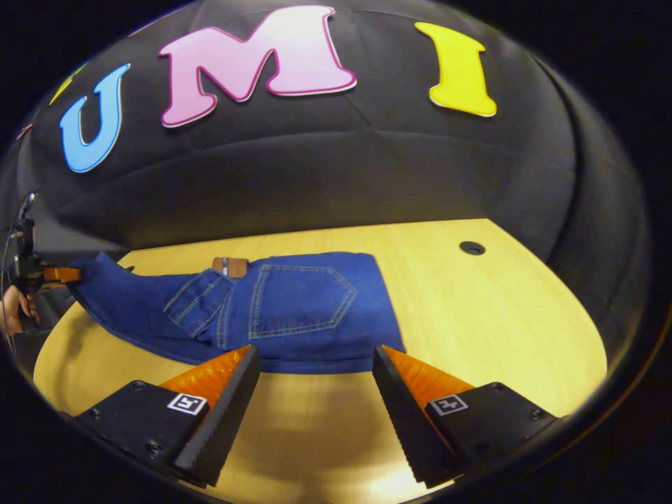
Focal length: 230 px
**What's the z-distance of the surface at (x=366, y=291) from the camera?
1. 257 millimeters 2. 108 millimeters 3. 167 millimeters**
1

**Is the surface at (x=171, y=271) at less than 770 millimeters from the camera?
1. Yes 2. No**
1

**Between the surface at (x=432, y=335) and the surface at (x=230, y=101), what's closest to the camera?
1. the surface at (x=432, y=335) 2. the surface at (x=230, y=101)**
1

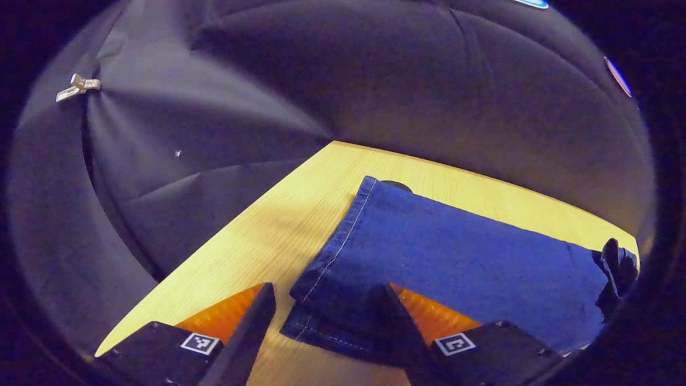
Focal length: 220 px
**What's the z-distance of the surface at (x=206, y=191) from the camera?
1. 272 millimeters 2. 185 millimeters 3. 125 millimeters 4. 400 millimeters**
4

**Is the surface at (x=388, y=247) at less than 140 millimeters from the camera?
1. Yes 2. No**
2

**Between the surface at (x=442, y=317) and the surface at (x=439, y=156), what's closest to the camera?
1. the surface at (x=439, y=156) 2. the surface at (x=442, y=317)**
2

